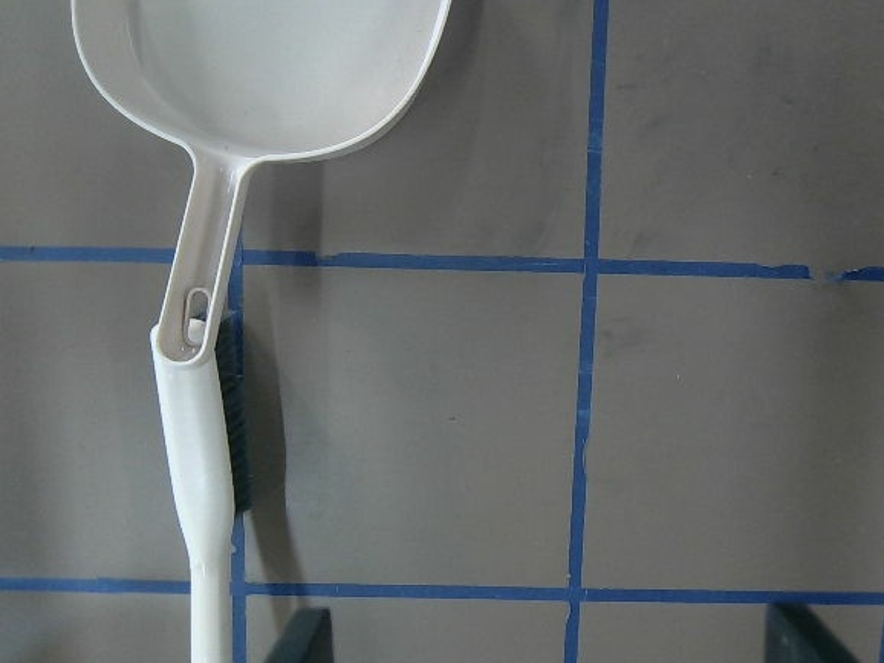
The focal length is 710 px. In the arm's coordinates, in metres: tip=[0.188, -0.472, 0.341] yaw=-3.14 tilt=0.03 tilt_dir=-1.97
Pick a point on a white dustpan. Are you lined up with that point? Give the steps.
White dustpan: pixel (250, 80)
Spot straight below the gripper: (506, 413)
Gap right in the picture: about -0.167 m
Gap up in the picture: about 0.226 m
Picture right, in the arm's axes = (cos(yaw), sin(yaw)) = (cos(-3.14), sin(-3.14)) = (-1.000, -0.002)
Picture up, in the arm's axes = (-sin(yaw), cos(yaw)) = (0.002, -1.000)
Move = gap right * picture right + gap up * picture up = -0.167 * (-1.000, -0.002) + 0.226 * (0.002, -1.000) = (0.167, -0.226) m
New position = tip + move = (0.188, -0.472) + (0.167, -0.226) = (0.355, -0.698) m
Length of the move = sqrt(0.167^2 + (-0.226)^2) = 0.281 m
Lined up (within 0.02 m)? 0.281 >= 0.02, so no
